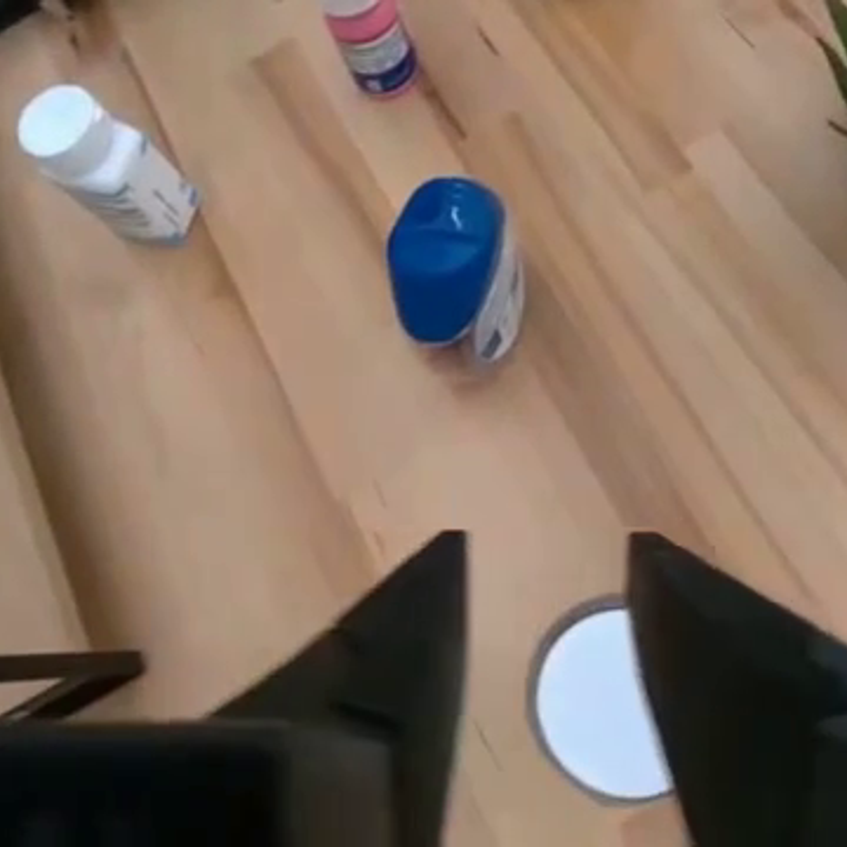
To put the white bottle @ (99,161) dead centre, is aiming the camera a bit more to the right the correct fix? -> no
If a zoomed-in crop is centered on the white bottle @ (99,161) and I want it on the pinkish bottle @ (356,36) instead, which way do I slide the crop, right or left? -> right
